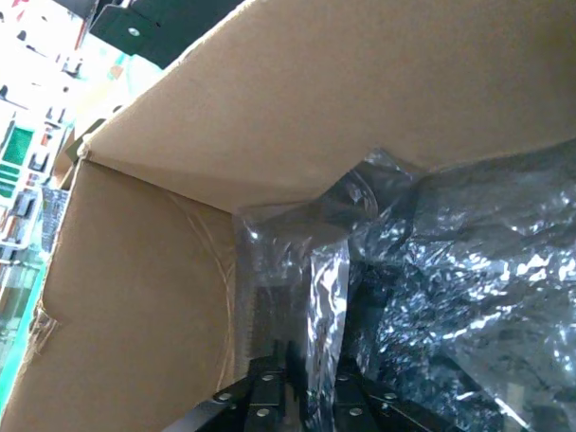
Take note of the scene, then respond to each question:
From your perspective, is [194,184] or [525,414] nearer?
[525,414]

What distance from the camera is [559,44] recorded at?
117mm

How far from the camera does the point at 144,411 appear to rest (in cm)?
24.7

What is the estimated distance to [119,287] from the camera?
24.8cm

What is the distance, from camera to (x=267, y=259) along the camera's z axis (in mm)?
273

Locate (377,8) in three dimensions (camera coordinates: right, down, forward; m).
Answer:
(0.027, -0.064, 0.114)

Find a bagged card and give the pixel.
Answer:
[308,306]

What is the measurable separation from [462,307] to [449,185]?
6.2cm

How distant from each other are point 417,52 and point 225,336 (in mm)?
253

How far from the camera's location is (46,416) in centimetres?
20.9

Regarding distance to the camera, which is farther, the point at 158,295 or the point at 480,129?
the point at 158,295

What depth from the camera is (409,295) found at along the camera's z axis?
0.647 ft

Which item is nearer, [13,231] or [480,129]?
[480,129]

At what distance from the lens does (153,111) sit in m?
0.185

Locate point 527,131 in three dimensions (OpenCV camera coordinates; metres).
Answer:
(0.103, -0.037, 0.160)

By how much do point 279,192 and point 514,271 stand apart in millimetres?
151

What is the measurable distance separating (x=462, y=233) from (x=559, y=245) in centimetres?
4.0

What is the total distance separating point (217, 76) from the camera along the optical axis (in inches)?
6.05
